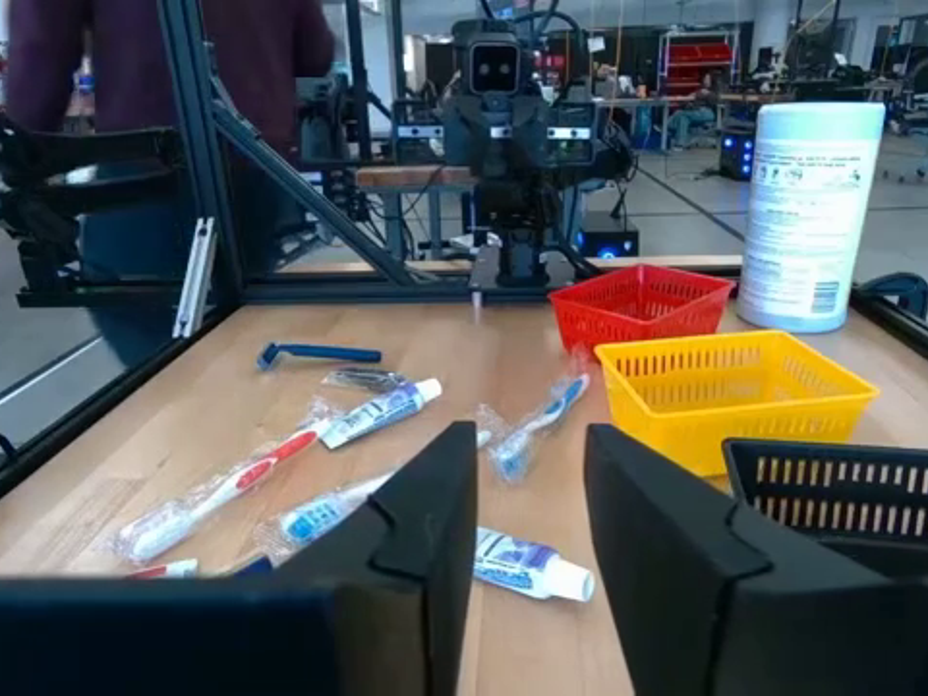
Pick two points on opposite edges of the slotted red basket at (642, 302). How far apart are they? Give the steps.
Real size: about 16.7 cm
Edge pixels: (557, 320), (731, 289)
Apparent size = sqrt((731 - 557)^2 + (320 - 289)^2) = 177 px
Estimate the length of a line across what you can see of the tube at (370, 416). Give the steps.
Real size: about 10.2 cm
Edge pixels: (321, 439), (439, 385)
Apparent size = sqrt((439 - 321)^2 + (439 - 385)^2) = 130 px
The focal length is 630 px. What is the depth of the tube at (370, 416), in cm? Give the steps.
Distance = focal length * real size / apparent size = 630 * 10.2 / 130 = 49.4 cm
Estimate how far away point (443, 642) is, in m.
0.070
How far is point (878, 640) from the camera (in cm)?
4.0
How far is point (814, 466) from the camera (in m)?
0.340
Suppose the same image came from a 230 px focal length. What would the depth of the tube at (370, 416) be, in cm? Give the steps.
Distance = focal length * real size / apparent size = 230 * 10.2 / 130 = 18.0 cm
